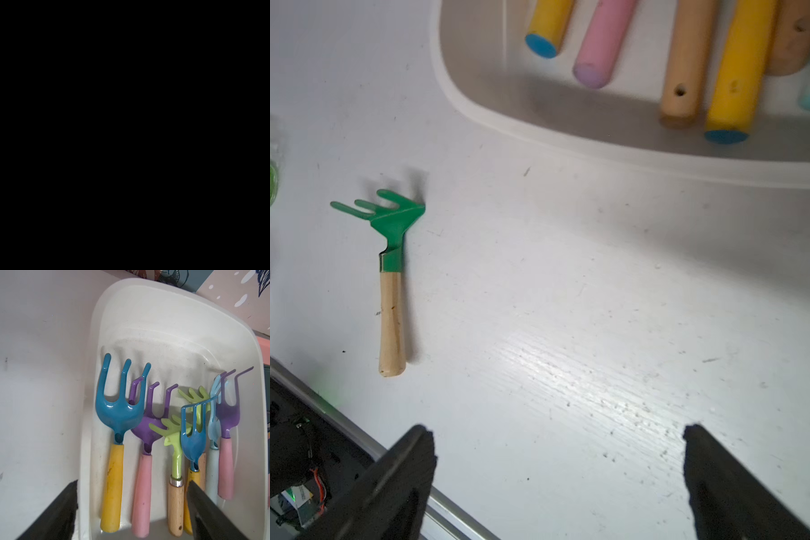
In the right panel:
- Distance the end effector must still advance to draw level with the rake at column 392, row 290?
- about 179 millimeters
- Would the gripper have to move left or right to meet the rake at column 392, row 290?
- left
